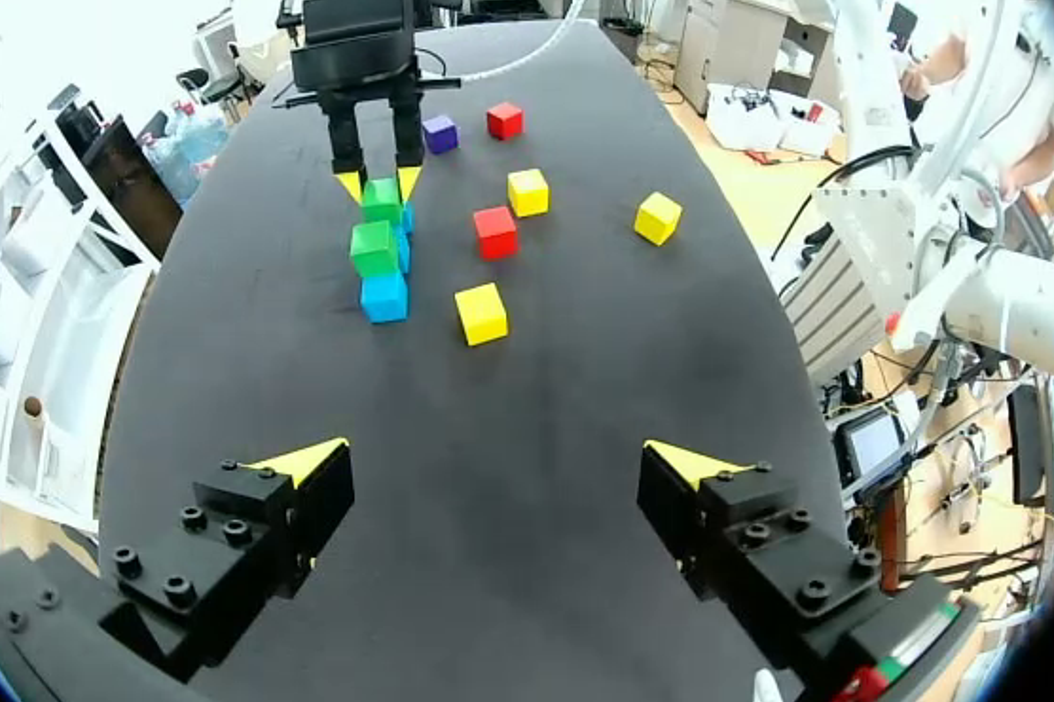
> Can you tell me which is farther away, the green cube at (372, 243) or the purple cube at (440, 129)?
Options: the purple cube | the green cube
the purple cube
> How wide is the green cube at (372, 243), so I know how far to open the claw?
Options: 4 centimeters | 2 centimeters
4 centimeters
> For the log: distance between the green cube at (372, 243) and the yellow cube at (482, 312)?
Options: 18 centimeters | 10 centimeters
10 centimeters
